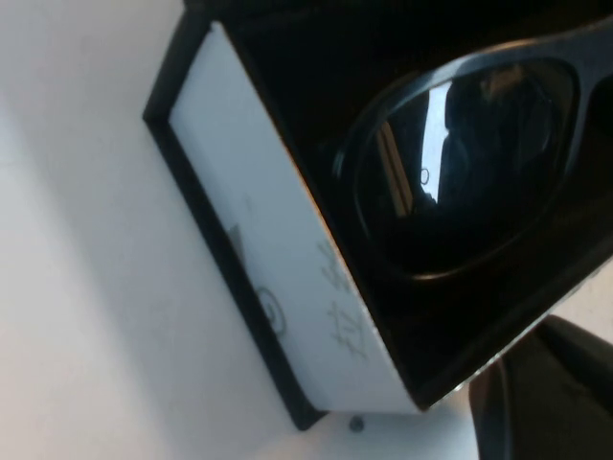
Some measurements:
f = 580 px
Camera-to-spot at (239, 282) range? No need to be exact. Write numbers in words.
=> five inches
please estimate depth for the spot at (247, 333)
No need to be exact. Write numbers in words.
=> five inches
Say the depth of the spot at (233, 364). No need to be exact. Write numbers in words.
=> four inches
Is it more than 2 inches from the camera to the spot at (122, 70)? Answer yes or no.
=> yes
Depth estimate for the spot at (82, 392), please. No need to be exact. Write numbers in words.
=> four inches
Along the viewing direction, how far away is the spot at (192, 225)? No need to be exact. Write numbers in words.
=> five inches
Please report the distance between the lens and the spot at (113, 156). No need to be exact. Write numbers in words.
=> five inches
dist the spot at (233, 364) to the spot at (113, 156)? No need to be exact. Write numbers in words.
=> two inches
